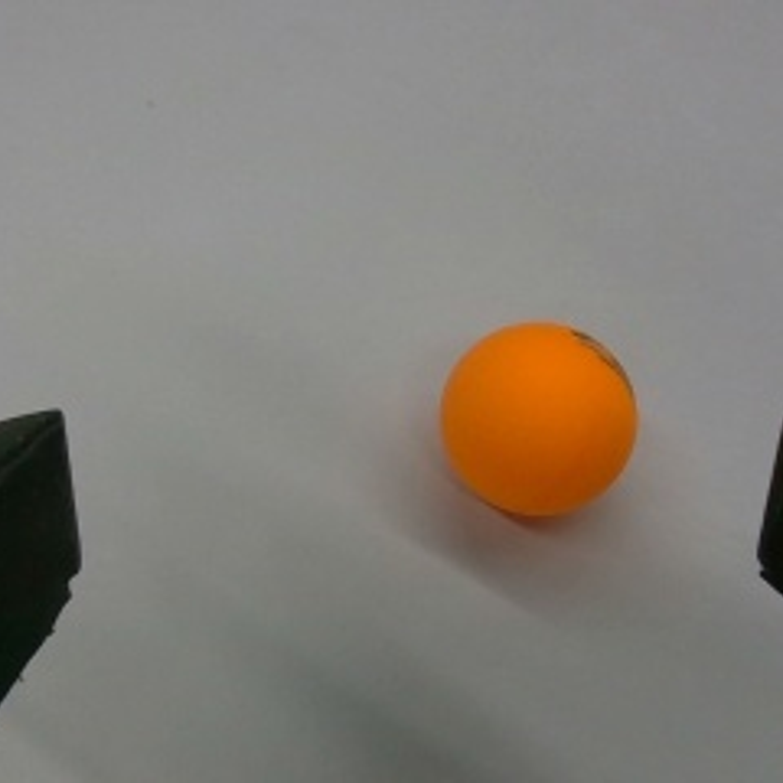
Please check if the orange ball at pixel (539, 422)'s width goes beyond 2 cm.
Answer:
Yes
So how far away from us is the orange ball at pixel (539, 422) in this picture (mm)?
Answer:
135
